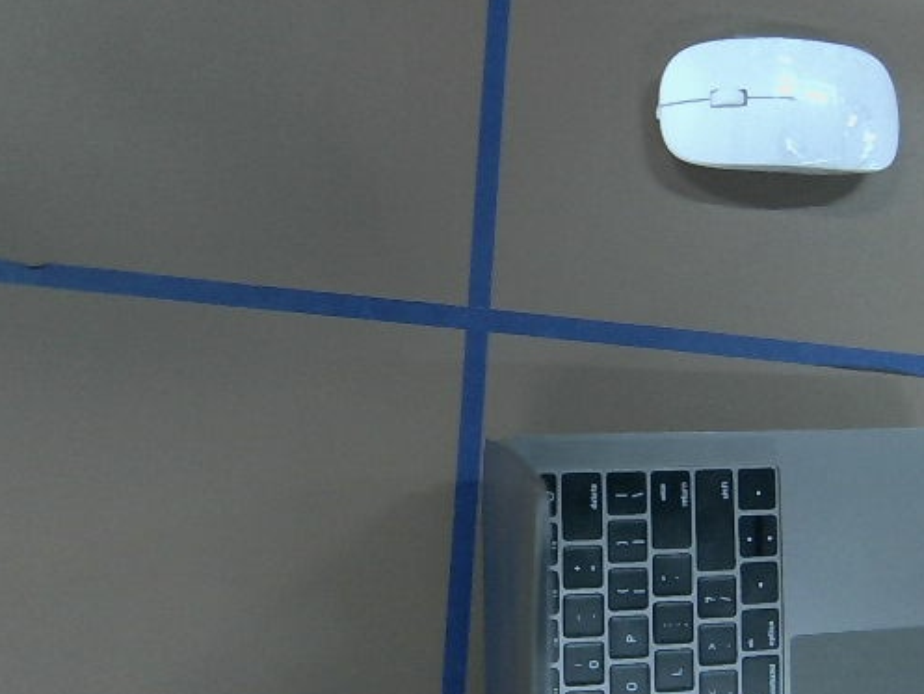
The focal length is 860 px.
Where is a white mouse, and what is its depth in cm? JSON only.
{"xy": [753, 105], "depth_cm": 37.1}
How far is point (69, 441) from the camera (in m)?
0.345
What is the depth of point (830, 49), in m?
0.378
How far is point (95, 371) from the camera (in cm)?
34.8
